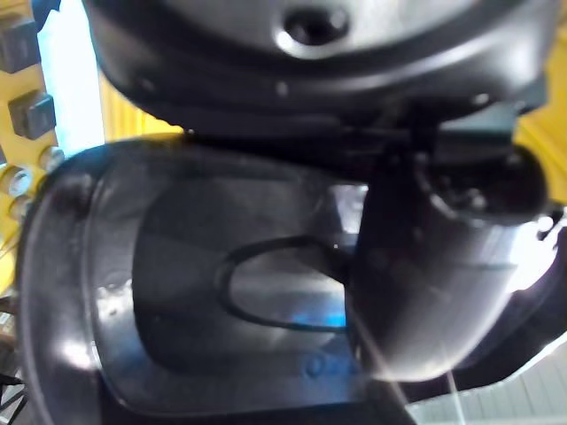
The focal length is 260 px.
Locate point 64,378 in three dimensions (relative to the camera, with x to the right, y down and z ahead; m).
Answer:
(-0.056, 0.036, 0.064)

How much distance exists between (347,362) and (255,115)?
0.327 ft

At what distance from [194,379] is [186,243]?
57 millimetres

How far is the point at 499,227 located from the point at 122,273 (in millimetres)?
79

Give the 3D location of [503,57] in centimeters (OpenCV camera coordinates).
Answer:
(3.2, -2.6, 4.0)

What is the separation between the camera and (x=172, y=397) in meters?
0.09

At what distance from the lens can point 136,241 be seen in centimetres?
6.6

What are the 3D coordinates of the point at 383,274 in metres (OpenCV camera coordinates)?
(0.017, 0.009, 0.052)

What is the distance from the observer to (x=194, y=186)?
63 millimetres

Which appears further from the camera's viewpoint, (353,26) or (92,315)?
(92,315)

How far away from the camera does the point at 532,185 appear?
0.04m

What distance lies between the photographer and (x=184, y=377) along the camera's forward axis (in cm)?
9.3

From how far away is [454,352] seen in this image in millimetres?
54

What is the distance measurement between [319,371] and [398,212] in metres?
0.09

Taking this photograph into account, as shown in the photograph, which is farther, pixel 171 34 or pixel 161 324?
pixel 161 324

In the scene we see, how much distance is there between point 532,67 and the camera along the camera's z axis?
0.04 m

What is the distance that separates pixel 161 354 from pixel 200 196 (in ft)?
0.17

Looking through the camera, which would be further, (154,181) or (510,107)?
(154,181)

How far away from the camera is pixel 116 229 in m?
0.06

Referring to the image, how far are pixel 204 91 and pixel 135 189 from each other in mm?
29

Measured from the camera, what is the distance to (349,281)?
66 millimetres
